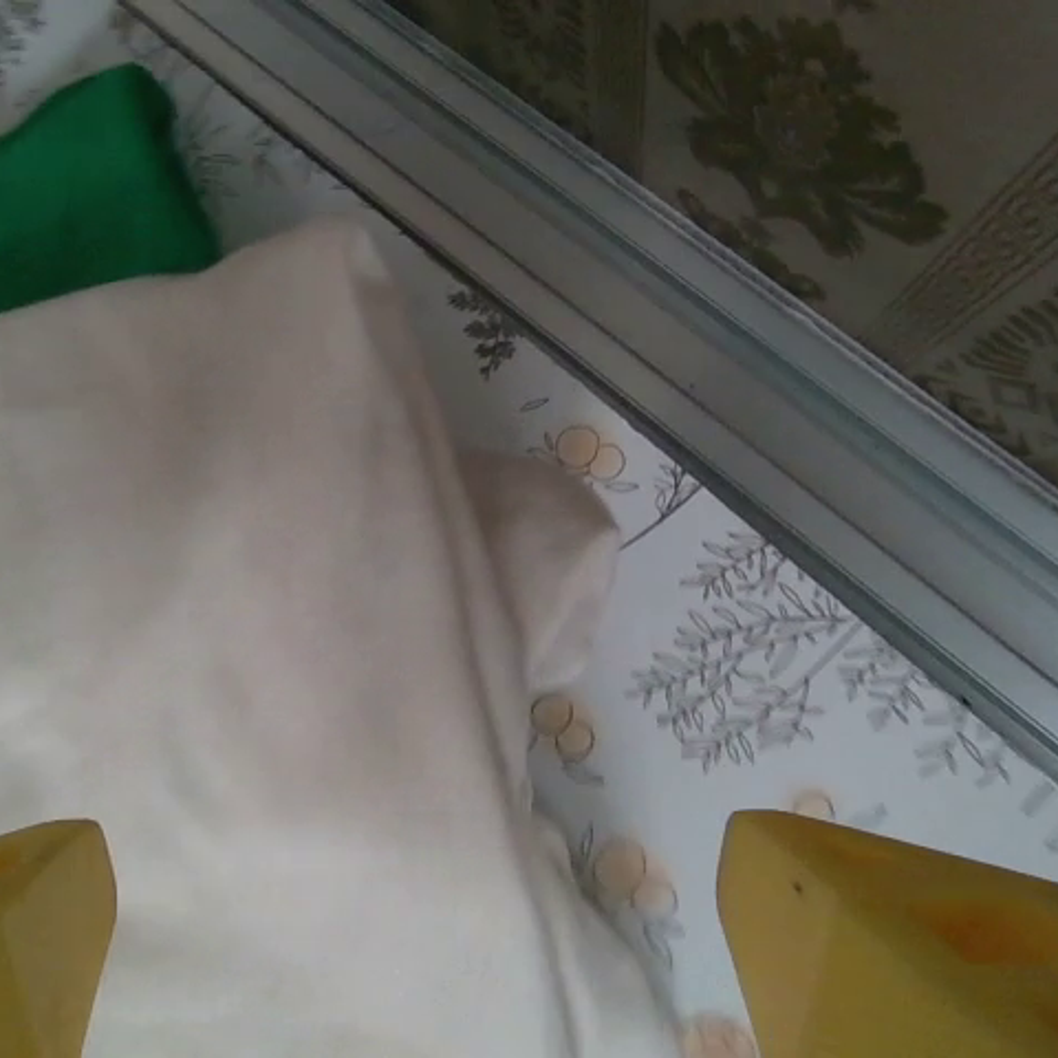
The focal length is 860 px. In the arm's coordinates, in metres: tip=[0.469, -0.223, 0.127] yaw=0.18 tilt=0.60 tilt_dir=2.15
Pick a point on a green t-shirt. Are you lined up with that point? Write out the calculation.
Green t-shirt: pixel (3, 221)
Going straight down, the gripper lands at: (534, 729)
Offset right in the image ≈ -0.103 m
Offset up in the image ≈ 0.113 m
Image right, in the arm's axes = (cos(yaw), sin(yaw)) = (cos(0.18), sin(0.18)) = (0.984, 0.179)
Image up, in the arm's axes = (-sin(yaw), cos(yaw)) = (-0.179, 0.984)
Move = offset right · image right + offset up · image up = -0.103 · (0.984, 0.179) + 0.113 · (-0.179, 0.984) = (-0.122, 0.093) m
Target = tip + move = (0.469, -0.223) + (-0.122, 0.093) = (0.347, -0.130) m
Length of the move = √((-0.122)² + 0.093²) = 0.153 m
Lined up (within 0.02 m)? 0.153 ≥ 0.02, so no
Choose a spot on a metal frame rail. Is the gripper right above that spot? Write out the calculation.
Metal frame rail: pixel (686, 375)
Going straight down, the gripper lands at: (534, 729)
Offset right in the image ≈ 0.037 m
Offset up in the image ≈ 0.078 m
Image right, in the arm's axes = (cos(yaw), sin(yaw)) = (cos(0.18), sin(0.18)) = (0.984, 0.179)
Image up, in the arm's axes = (-sin(yaw), cos(yaw)) = (-0.179, 0.984)
Move = offset right · image right + offset up · image up = 0.037 · (0.984, 0.179) + 0.078 · (-0.179, 0.984) = (0.022, 0.083) m
Target = tip + move = (0.469, -0.223) + (0.022, 0.083) = (0.491, -0.140) m
Length of the move = √(0.022² + 0.083²) = 0.086 m
Lined up (within 0.02 m)? 0.086 ≥ 0.02, so no
